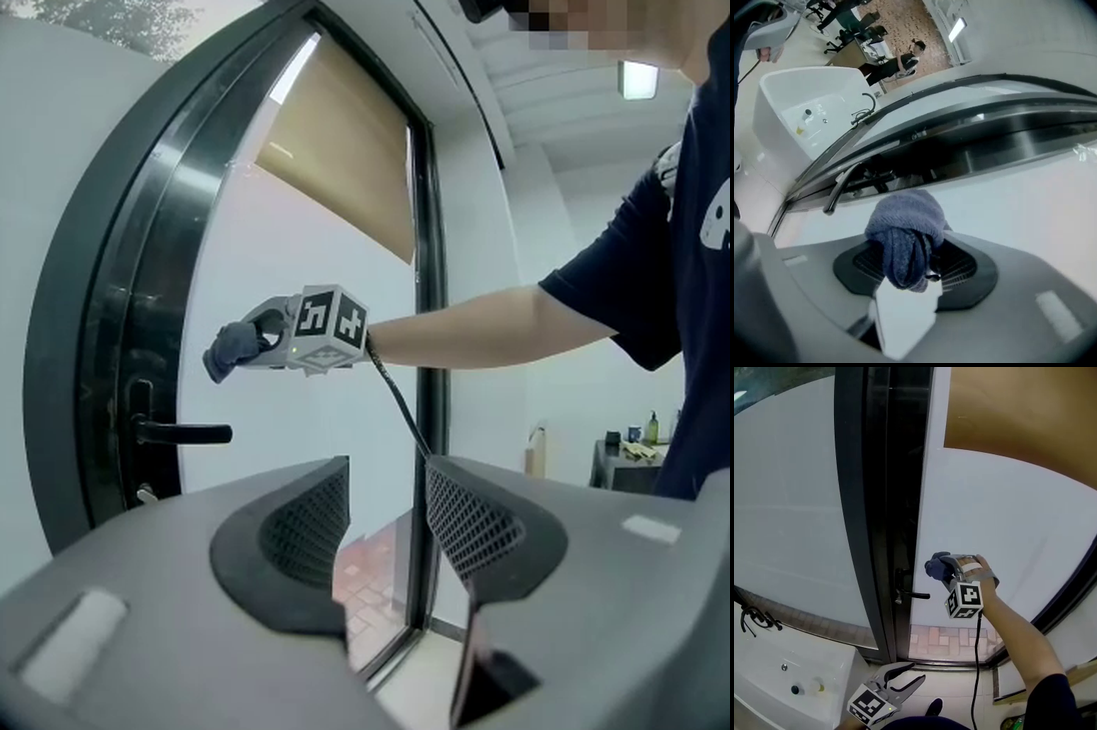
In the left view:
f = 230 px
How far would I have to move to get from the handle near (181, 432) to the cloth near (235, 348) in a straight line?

Around 12.0 cm.

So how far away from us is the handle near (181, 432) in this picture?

The handle near (181, 432) sits about 21.9 cm away.

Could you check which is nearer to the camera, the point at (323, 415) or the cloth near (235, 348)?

The cloth near (235, 348) is nearer the lens.

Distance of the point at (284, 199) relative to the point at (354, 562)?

~88.1 cm

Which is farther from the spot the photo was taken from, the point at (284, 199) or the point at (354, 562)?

The point at (354, 562) is deeper.

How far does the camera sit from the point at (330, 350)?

Somewhere near 23.9 cm.

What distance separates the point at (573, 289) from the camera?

21.3 cm, roughly.

